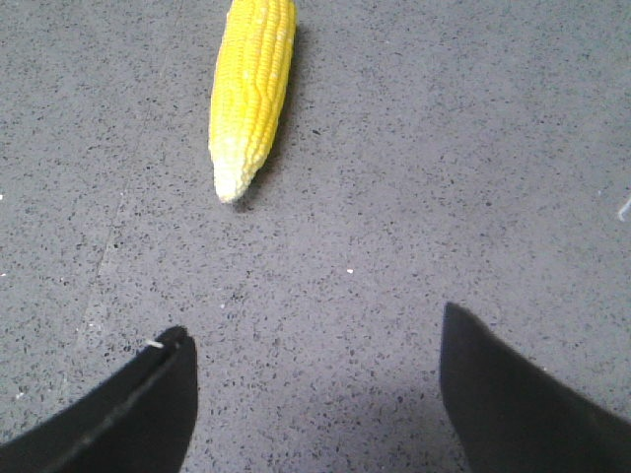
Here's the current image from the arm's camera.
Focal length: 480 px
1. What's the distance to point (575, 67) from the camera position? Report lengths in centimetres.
38.3
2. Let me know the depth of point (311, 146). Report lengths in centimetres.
34.0
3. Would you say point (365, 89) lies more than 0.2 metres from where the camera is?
yep
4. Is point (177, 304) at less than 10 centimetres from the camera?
nope
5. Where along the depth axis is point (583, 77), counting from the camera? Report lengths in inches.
14.8
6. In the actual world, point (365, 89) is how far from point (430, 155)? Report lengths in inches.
3.0
